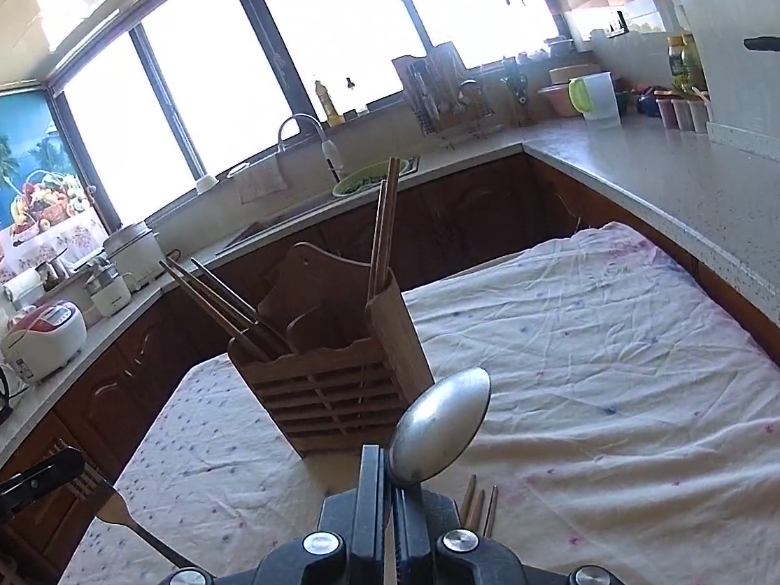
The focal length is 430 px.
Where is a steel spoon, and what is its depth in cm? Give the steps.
Pixel: (443, 426)
Edge pixels: (390, 475), (489, 376)
Apparent span = √((489 - 390)² + (475 - 376)²) = 140 px
Real span ≈ 3.6 cm
Distance from the camera = focal length × real span / apparent span = 430 × 3.6 / 140 = 11.1 cm
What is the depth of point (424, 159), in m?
1.456
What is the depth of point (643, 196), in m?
0.496
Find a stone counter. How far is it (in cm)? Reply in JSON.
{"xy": [723, 174], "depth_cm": 46.3}
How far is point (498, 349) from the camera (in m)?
0.438
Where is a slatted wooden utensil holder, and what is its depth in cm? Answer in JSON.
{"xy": [338, 388], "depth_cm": 35.3}
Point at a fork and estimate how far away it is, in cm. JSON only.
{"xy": [111, 499], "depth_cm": 21.9}
